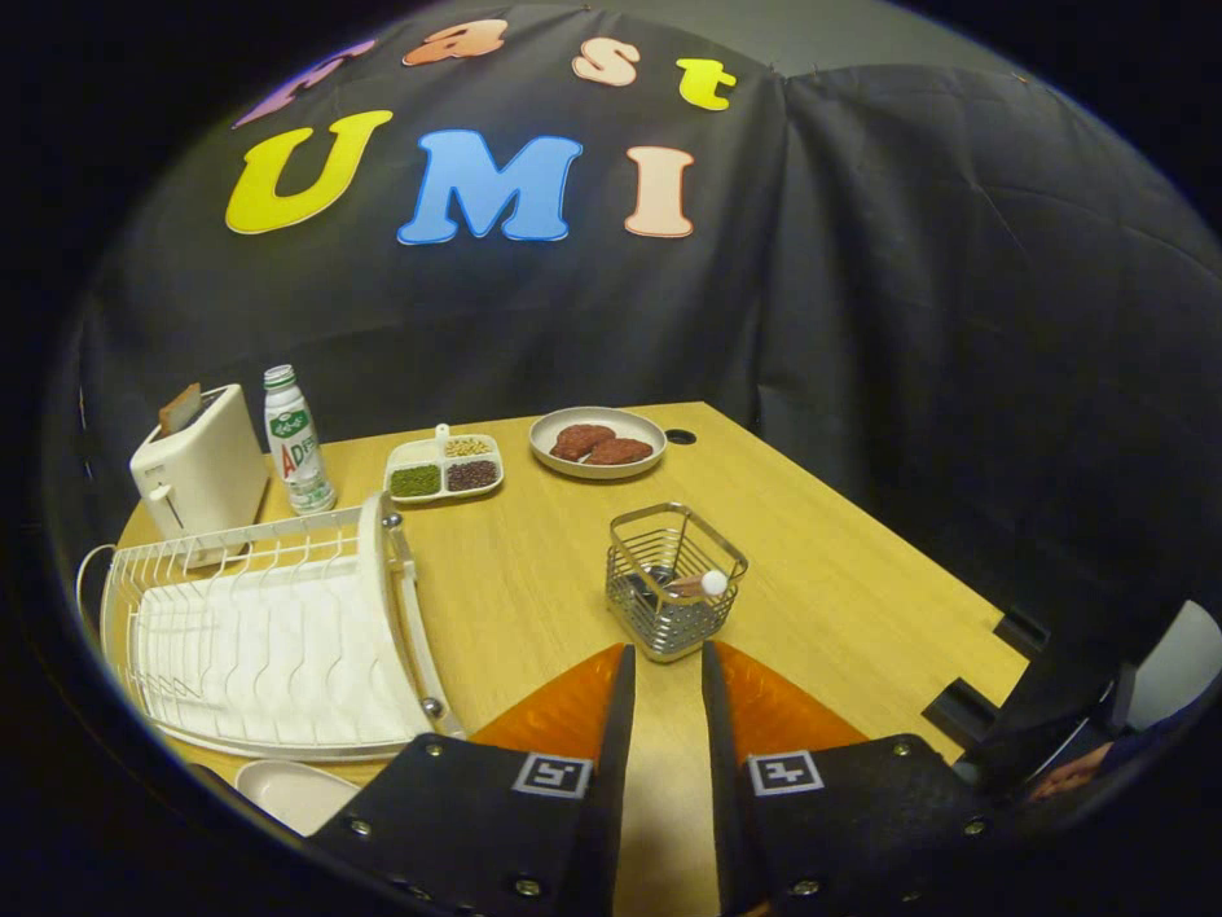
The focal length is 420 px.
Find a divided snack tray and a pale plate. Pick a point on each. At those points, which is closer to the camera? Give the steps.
Divided snack tray: at (412, 455), depth ≈ 50.0 cm
Pale plate: at (625, 422), depth ≈ 66.6 cm
Compare the depths: 50.0 < 66.6
Answer: divided snack tray
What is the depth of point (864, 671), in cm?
28.2
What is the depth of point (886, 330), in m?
0.781
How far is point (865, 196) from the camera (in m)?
0.681
